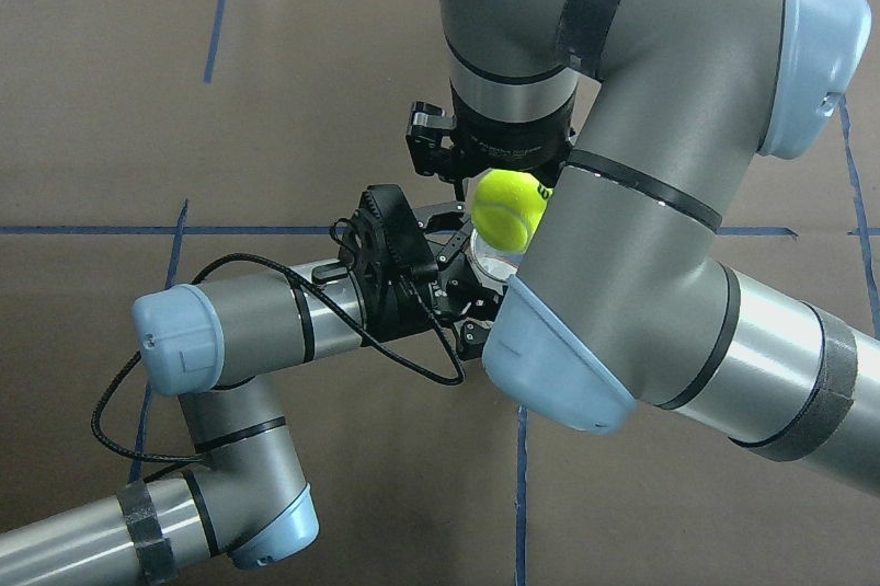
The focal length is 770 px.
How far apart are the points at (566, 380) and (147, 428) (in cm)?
65.8
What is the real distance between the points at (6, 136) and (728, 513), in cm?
95.6
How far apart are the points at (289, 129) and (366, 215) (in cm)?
45.7
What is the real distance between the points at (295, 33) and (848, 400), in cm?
89.0
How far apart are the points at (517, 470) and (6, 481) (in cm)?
52.7
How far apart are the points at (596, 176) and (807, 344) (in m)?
0.124
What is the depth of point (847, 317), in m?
0.859
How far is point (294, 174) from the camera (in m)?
0.928
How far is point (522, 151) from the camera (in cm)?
46.2
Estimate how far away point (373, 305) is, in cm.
58.0
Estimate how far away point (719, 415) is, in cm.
35.5
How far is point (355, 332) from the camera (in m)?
0.589
